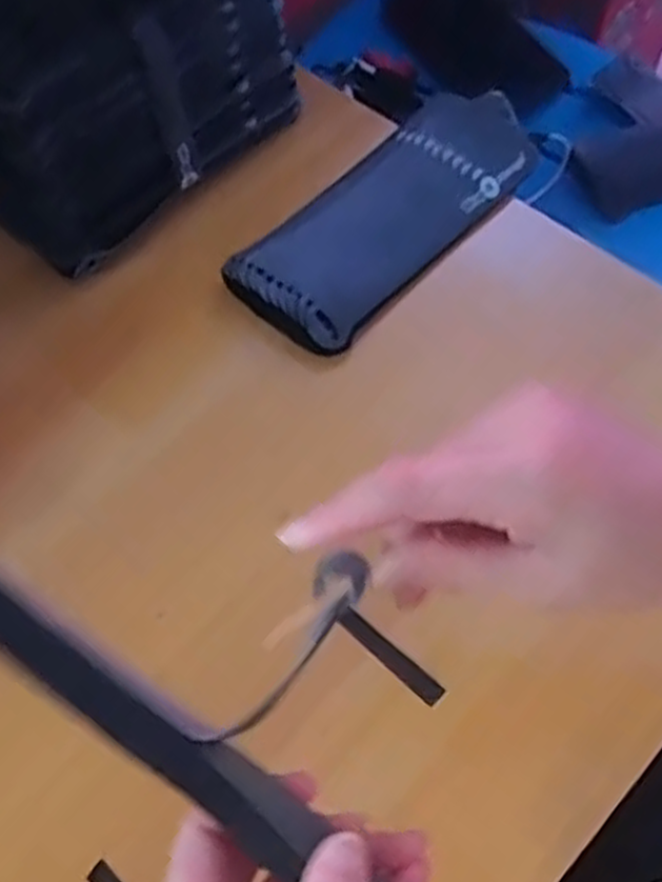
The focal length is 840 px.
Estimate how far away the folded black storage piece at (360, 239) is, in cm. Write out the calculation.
Edge pixels: (264, 319), (517, 119)
Physical size ≈ 19.2 cm
Size in pixels = √((517 − 264)² + (319 − 119)²) = 323 px
Distance = focal length × physical size ÷ size in pixels = 840 × 19.2 ÷ 323 = 49.9 cm
